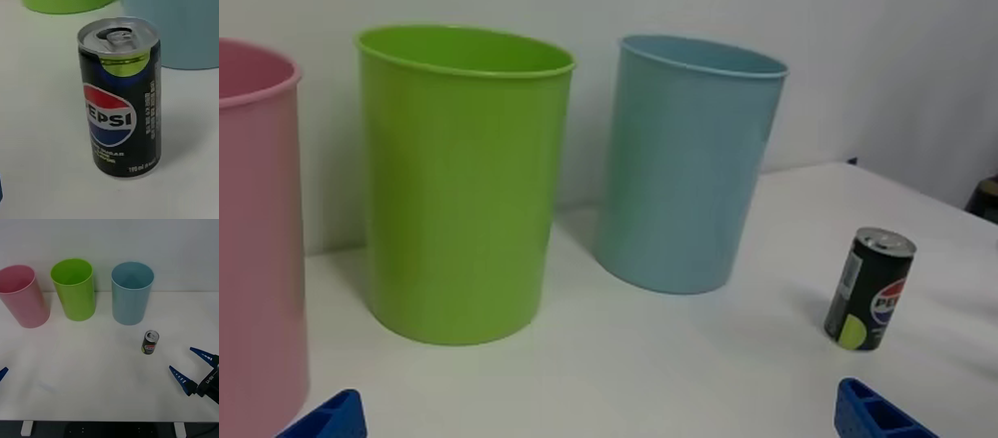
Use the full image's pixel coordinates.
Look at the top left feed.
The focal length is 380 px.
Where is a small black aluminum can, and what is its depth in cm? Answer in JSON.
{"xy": [120, 96], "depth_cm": 23.3}
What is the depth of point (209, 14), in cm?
36.0
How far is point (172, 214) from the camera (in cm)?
24.3
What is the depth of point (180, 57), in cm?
38.4
